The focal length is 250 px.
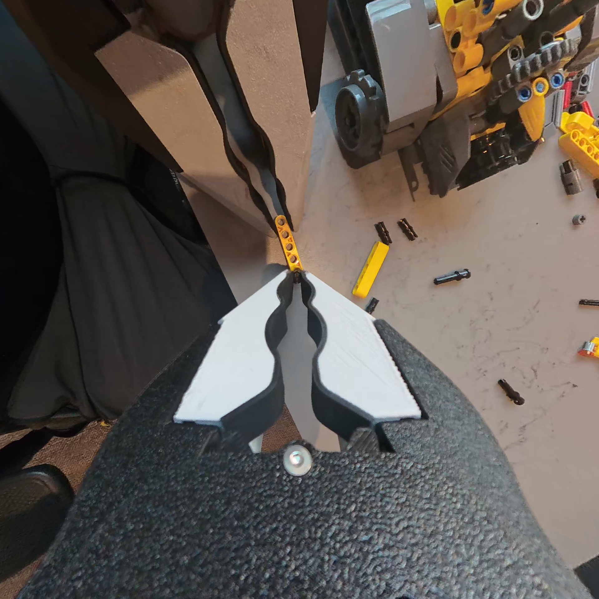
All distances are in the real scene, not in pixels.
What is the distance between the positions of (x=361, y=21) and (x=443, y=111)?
66 mm

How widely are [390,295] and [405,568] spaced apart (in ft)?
0.512

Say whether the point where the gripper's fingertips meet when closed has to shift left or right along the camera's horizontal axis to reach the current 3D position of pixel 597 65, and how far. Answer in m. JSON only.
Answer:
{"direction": "right", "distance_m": 0.210}

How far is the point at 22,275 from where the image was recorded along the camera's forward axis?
19.6 centimetres

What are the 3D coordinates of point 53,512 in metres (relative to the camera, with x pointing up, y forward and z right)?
(-0.179, 0.211, -0.207)

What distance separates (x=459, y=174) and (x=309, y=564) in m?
0.183

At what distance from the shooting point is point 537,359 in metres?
0.203

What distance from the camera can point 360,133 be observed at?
0.136 m

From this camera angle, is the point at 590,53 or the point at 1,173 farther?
the point at 1,173

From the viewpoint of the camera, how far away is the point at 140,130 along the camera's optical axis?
0.310 feet

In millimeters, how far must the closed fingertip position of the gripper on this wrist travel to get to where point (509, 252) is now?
162

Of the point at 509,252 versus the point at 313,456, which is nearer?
the point at 313,456

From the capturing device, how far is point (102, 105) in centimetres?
8.7

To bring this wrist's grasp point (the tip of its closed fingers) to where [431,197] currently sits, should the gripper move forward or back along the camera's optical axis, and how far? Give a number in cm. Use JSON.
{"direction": "forward", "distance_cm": 2.2}

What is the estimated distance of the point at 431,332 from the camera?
188mm

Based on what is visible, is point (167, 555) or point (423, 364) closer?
point (167, 555)

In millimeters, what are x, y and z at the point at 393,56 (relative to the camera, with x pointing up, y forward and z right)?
(99, 102, 38)

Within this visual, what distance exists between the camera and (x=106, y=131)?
0.856 ft

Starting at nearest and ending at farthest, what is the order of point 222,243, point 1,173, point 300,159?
point 300,159 < point 222,243 < point 1,173

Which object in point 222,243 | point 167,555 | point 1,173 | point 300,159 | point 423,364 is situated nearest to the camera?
point 167,555

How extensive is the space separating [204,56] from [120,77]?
0.303ft

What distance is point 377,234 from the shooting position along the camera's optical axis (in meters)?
0.173

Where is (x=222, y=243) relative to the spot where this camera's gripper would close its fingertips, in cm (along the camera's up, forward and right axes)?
(2.2, 0.8, -4.9)

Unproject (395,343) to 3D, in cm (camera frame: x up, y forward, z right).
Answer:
(-1.5, 8.8, 3.3)

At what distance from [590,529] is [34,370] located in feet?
1.737

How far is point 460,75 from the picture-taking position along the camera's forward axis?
0.113 m

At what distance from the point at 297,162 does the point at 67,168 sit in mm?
252
